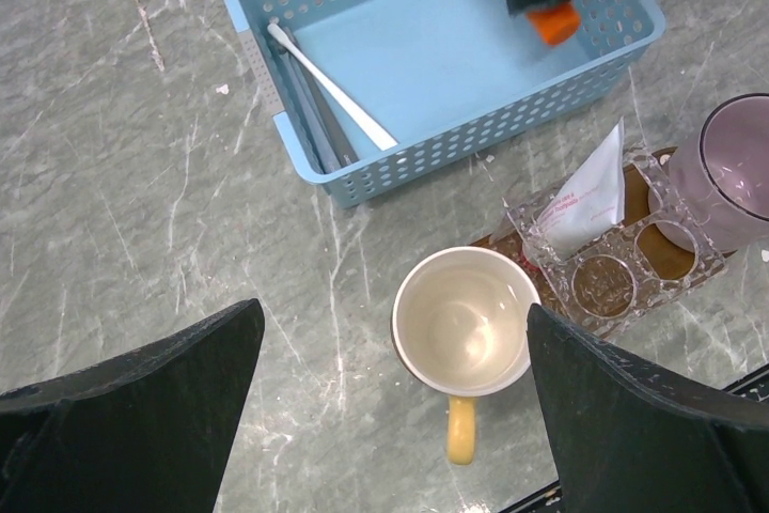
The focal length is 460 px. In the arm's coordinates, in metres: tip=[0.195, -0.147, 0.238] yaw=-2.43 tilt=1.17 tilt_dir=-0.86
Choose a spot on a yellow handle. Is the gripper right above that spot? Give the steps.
Yellow handle: at (461, 408)
Spot straight below the gripper: (401, 344)
Gap right in the image ≈ 0.032 m
Gap up in the image ≈ -0.033 m
Image right, in the arm's axes = (cos(yaw), sin(yaw)) = (cos(-2.43), sin(-2.43)) = (-0.757, -0.653)
Image up, in the arm's axes = (-sin(yaw), cos(yaw)) = (0.653, -0.757)
Move = gap right × image right + gap up × image up = 0.032 × (-0.757, -0.653) + (-0.033) × (0.653, -0.757) = (-0.046, 0.004) m
Goal = tip + move = (0.195, -0.147) + (-0.046, 0.004) = (0.149, -0.143) m
Distance to move = √((-0.046)² + 0.004²) = 0.046 m
Lined up (within 0.02 m)? 0.046 ≥ 0.02, so no
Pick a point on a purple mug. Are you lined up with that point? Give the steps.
Purple mug: at (757, 170)
Spot straight below the gripper: (401, 344)
Gap right in the image ≈ 0.263 m
Gap up in the image ≈ 0.136 m
Image right, in the arm's axes = (cos(yaw), sin(yaw)) = (cos(-2.43), sin(-2.43)) = (-0.757, -0.653)
Image up, in the arm's axes = (-sin(yaw), cos(yaw)) = (0.653, -0.757)
Move = gap right × image right + gap up × image up = 0.263 × (-0.757, -0.653) + 0.136 × (0.653, -0.757) = (-0.110, -0.275) m
Goal = tip + move = (0.195, -0.147) + (-0.110, -0.275) = (0.085, -0.422) m
Distance to move = √((-0.110)² + (-0.275)²) = 0.296 m
Lined up (within 0.02 m)? 0.296 ≥ 0.02, so no
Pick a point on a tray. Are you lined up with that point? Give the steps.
Tray: at (445, 66)
Spot straight below the gripper: (401, 344)
Gap right in the image ≈ 0.035 m
Gap up in the image ≈ 0.270 m
Image right, in the arm's axes = (cos(yaw), sin(yaw)) = (cos(-2.43), sin(-2.43)) = (-0.757, -0.653)
Image up, in the arm's axes = (-sin(yaw), cos(yaw)) = (0.653, -0.757)
Move = gap right × image right + gap up × image up = 0.035 × (-0.757, -0.653) + 0.270 × (0.653, -0.757) = (0.150, -0.227) m
Goal = tip + move = (0.195, -0.147) + (0.150, -0.227) = (0.345, -0.374) m
Distance to move = √(0.150² + (-0.227)²) = 0.272 m
Lined up (within 0.02 m)? 0.272 ≥ 0.02, so no
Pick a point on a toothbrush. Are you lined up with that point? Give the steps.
Toothbrush: at (371, 127)
Spot straight below the gripper: (401, 344)
Gap right in the image ≈ -0.032 m
Gap up in the image ≈ 0.198 m
Image right, in the arm's axes = (cos(yaw), sin(yaw)) = (cos(-2.43), sin(-2.43)) = (-0.757, -0.653)
Image up, in the arm's axes = (-sin(yaw), cos(yaw)) = (0.653, -0.757)
Move = gap right × image right + gap up × image up = -0.032 × (-0.757, -0.653) + 0.198 × (0.653, -0.757) = (0.154, -0.129) m
Goal = tip + move = (0.195, -0.147) + (0.154, -0.129) = (0.349, -0.276) m
Distance to move = √(0.154² + (-0.129)²) = 0.201 m
Lined up (within 0.02 m)? 0.201 ≥ 0.02, so no
